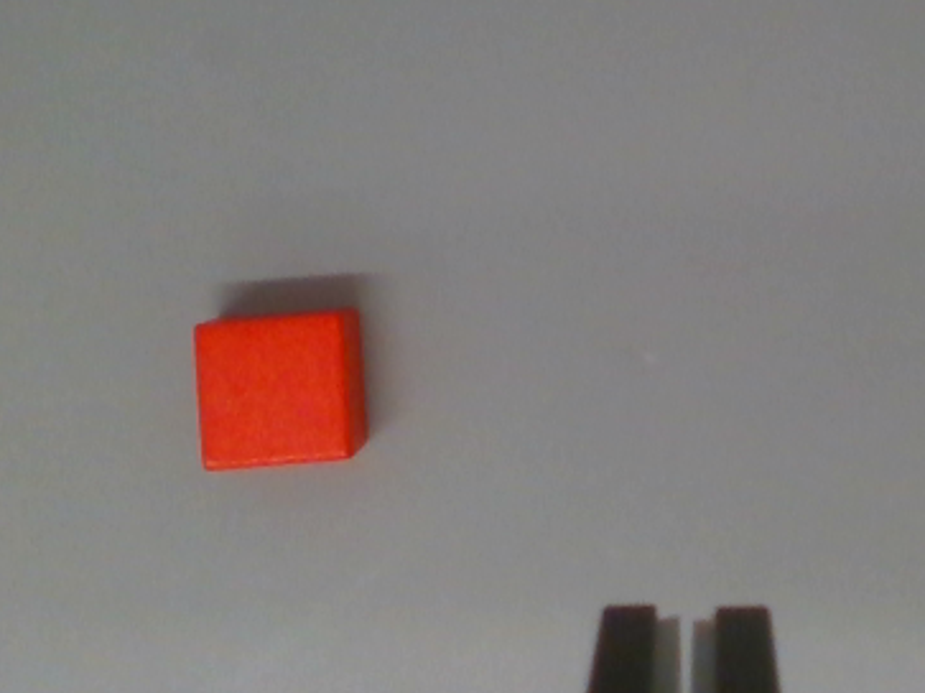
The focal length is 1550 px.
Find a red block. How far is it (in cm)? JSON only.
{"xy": [281, 375], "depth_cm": 46.6}
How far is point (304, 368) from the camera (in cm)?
46.6
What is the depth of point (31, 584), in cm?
48.8
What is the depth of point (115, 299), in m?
0.489
